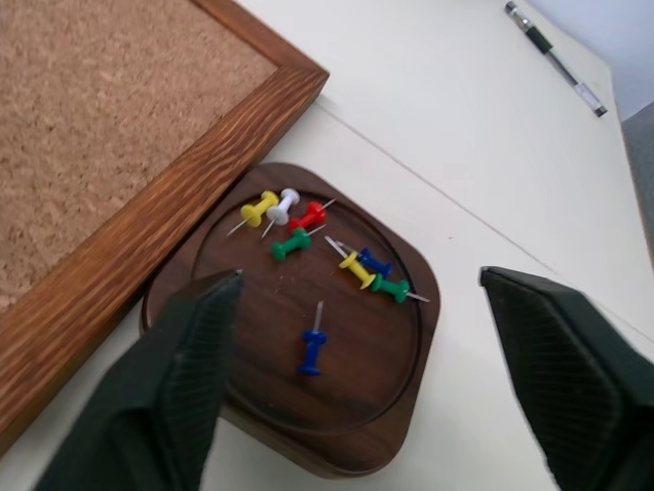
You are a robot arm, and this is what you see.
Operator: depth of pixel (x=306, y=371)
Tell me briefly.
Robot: 12.4cm, roughly.
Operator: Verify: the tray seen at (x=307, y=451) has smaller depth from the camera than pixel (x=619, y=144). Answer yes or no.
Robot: yes
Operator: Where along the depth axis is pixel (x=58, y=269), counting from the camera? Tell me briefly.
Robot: Maybe 9.9cm.
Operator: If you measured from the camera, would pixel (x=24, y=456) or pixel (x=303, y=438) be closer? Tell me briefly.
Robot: Looks like pixel (x=24, y=456).
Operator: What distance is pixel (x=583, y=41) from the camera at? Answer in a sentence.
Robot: The depth is 49.0cm.
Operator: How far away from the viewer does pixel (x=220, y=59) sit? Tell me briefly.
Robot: About 16.5cm from the camera.
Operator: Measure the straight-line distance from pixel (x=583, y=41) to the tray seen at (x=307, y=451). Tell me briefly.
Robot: Just about 58.4cm.
